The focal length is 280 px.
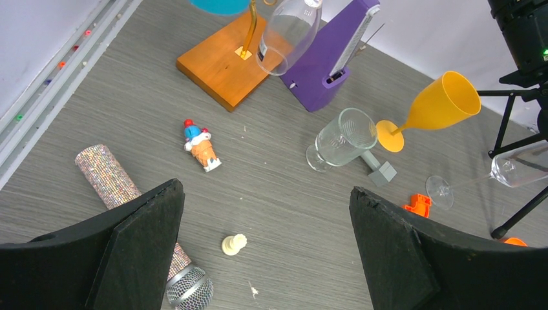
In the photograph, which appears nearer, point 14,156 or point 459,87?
point 14,156

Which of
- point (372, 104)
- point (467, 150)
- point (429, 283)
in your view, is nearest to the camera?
point (429, 283)

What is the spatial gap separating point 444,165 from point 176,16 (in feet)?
2.082

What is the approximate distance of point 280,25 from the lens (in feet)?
1.032

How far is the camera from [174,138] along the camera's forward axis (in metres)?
0.415

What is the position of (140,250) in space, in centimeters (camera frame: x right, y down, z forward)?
(-4.7, 3.3, 9.7)

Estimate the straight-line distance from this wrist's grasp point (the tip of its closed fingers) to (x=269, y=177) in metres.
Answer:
0.298

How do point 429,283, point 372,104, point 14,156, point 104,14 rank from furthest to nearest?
point 372,104 → point 104,14 → point 14,156 → point 429,283

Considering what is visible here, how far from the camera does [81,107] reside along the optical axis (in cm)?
38.2

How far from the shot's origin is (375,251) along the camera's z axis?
0.113 m

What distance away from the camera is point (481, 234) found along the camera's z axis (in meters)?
0.576

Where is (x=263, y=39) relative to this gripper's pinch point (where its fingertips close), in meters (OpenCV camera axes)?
(-0.009, -0.158, 0.185)

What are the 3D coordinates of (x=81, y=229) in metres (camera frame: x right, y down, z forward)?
(-0.057, 0.022, 0.082)

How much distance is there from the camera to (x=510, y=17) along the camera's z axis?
25.7 cm

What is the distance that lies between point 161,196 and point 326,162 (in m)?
0.357

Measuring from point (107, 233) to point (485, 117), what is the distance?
0.943 m

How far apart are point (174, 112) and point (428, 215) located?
506 millimetres

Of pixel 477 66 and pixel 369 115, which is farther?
pixel 477 66

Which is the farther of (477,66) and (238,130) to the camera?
(477,66)

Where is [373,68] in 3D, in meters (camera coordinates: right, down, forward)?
(0.238, -0.210, 0.666)

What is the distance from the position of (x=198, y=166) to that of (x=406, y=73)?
0.587m

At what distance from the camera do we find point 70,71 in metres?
0.412

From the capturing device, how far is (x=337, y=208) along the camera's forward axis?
0.472 metres

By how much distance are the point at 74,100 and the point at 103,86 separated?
0.043 metres

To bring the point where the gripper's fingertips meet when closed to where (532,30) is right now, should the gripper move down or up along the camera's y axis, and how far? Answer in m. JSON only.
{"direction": "up", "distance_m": 0.132}

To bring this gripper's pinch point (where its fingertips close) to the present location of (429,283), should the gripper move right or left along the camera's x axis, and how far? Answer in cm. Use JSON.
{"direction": "right", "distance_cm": 4.5}

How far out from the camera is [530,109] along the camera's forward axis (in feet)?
2.618
